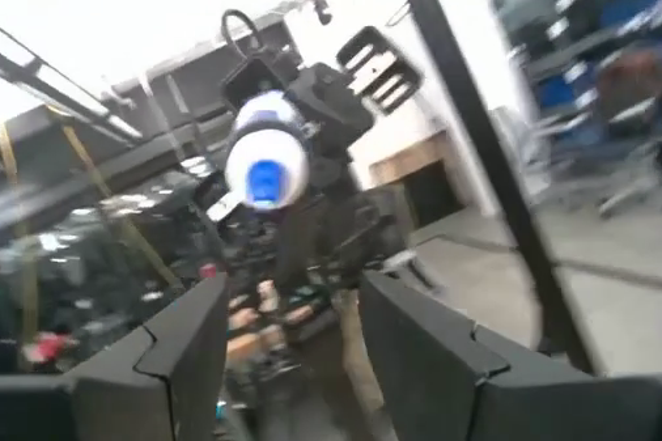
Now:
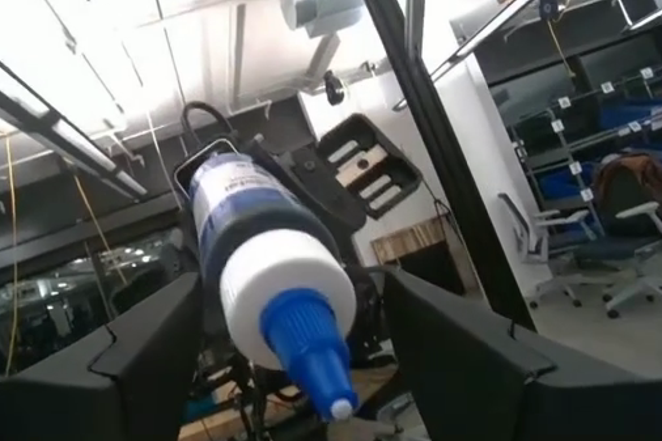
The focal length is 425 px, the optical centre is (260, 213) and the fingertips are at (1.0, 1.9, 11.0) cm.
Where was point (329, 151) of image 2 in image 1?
[347, 58]
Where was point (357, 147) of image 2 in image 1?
[372, 51]
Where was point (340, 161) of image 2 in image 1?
[356, 67]
